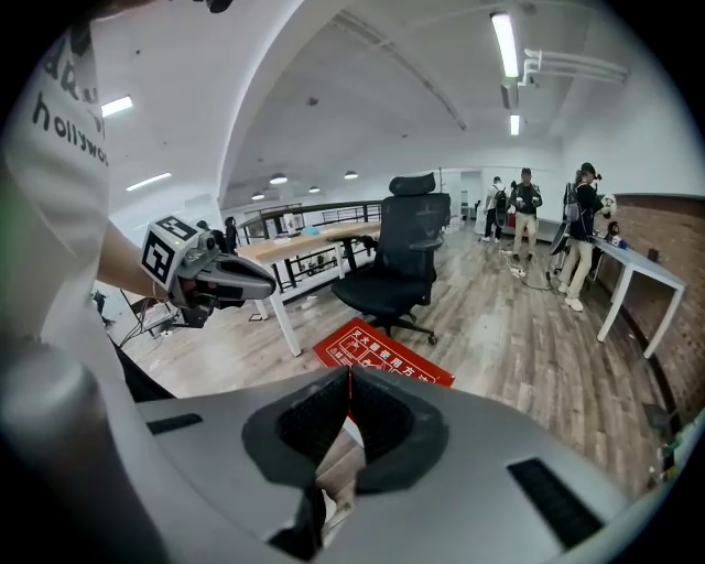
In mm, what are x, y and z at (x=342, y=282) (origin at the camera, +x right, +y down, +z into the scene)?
(-64, -16, 1100)

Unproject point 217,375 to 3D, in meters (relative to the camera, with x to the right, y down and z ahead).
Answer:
(-1.023, 0.689, 0.977)

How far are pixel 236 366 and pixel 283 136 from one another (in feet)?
16.160

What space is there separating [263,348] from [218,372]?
0.415m

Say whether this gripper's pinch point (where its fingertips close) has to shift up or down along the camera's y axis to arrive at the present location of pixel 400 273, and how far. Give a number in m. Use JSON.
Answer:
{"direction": "up", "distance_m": 0.135}

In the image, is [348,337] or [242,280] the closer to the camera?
[242,280]

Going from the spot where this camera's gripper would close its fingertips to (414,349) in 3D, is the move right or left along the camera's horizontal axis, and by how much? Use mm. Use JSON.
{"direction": "right", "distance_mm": 447}

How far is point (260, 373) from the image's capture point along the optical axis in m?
0.999

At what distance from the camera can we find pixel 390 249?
47.69 inches

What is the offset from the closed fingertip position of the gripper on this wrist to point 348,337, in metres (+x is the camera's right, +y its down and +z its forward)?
(-0.002, 0.113, 0.404)

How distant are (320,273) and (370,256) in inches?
39.41

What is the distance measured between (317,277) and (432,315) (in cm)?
154.9

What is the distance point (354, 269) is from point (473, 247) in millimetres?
3400

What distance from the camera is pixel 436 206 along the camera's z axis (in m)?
0.952

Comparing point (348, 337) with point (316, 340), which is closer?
point (348, 337)

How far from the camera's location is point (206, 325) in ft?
5.246

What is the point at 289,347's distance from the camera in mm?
1234

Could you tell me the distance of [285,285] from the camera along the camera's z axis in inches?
81.51

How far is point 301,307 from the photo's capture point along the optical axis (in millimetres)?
1770

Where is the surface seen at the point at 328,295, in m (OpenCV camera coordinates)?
(-0.270, 0.129, 1.958)

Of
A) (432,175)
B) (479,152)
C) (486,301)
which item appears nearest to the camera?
(432,175)

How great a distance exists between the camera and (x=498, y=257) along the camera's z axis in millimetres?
2523

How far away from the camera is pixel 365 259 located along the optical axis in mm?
2779

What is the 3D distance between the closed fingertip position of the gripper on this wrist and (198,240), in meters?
0.252

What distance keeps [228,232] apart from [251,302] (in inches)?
57.05

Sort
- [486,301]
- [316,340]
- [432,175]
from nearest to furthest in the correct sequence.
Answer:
1. [432,175]
2. [316,340]
3. [486,301]
